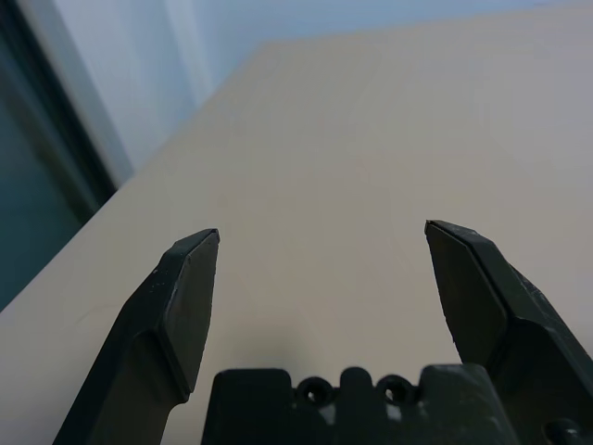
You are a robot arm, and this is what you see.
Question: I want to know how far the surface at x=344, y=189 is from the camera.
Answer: Roughly 344 mm.

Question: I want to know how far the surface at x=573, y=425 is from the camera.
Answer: Roughly 61 mm.

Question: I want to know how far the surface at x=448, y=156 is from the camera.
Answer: Roughly 371 mm.

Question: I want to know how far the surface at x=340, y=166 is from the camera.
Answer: Roughly 380 mm.

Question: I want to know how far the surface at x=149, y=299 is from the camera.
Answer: Roughly 85 mm.

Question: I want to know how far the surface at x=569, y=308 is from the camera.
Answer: Roughly 213 mm.

